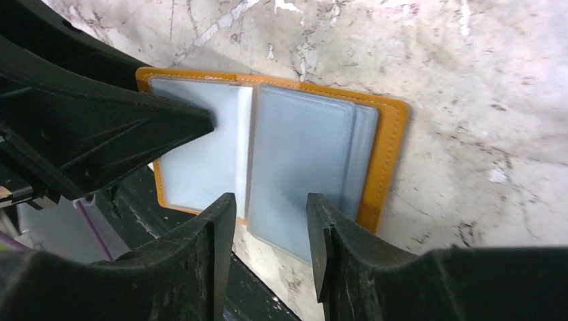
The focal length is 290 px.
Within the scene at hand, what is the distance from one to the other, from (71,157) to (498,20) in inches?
7.77

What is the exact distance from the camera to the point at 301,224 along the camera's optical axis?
16.7 centimetres

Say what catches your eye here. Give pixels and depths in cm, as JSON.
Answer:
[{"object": "holder", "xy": [301, 147], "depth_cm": 15.5}, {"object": "cards", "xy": [366, 157], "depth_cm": 14.0}, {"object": "worktop", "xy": [483, 80], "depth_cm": 11.2}]

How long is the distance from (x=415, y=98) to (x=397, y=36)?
0.092ft

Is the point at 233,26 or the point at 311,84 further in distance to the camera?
the point at 233,26

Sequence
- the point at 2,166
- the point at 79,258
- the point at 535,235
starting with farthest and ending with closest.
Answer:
the point at 79,258 → the point at 2,166 → the point at 535,235

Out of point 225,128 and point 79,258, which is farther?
point 79,258

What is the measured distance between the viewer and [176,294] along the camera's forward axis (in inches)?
2.61

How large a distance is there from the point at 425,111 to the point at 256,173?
96 mm

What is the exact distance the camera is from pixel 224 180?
186mm

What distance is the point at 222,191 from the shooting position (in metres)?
0.190

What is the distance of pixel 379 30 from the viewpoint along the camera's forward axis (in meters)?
0.130

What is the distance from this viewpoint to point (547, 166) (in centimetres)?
10.6

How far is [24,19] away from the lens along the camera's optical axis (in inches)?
5.55

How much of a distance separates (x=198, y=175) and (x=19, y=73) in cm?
10.1

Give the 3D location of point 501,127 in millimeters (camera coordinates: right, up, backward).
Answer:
(84, 13, -112)

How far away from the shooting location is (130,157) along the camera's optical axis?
16.8 cm

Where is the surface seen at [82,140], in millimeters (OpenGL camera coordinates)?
(-104, 10, -150)
